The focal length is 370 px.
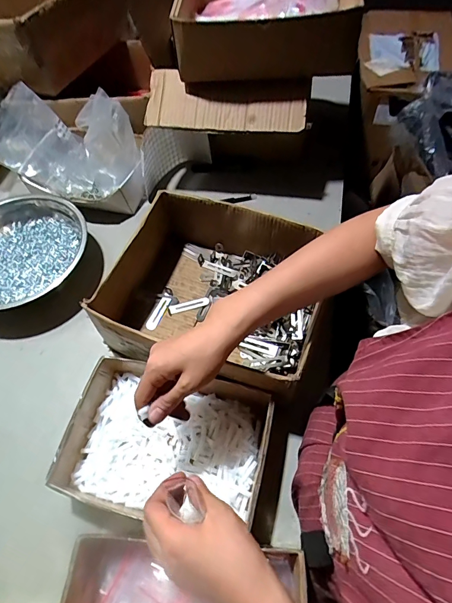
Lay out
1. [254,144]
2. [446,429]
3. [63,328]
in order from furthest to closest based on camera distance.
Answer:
[254,144], [63,328], [446,429]

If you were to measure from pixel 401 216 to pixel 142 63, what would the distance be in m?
0.768

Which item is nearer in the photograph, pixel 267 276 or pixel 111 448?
pixel 267 276

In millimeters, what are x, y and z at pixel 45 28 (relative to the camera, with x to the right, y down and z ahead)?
(-329, -499, 678)

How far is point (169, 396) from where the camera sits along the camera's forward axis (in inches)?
15.71

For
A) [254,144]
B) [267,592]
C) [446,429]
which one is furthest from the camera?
[254,144]

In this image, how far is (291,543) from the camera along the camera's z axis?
48.9 cm

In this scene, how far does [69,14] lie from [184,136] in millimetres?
303

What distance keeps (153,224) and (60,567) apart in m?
0.500

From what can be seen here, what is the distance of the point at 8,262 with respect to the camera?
691 millimetres

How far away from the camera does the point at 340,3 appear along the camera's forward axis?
61.3 centimetres

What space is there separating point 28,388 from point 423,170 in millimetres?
895

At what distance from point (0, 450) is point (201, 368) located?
38.9 centimetres

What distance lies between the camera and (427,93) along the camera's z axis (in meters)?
1.006

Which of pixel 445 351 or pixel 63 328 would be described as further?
pixel 63 328

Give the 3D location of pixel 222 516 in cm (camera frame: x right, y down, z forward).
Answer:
(-0.3, 19.3, 33.4)

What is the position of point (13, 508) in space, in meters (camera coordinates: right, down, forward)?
(-0.296, 0.288, 0.517)

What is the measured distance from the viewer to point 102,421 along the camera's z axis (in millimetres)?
519

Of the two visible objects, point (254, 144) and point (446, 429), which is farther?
point (254, 144)

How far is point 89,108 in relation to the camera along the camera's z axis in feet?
2.187

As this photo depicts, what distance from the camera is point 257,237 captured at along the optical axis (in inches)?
24.71

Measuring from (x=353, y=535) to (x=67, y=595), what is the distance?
31.6 centimetres

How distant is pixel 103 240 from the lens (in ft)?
2.440
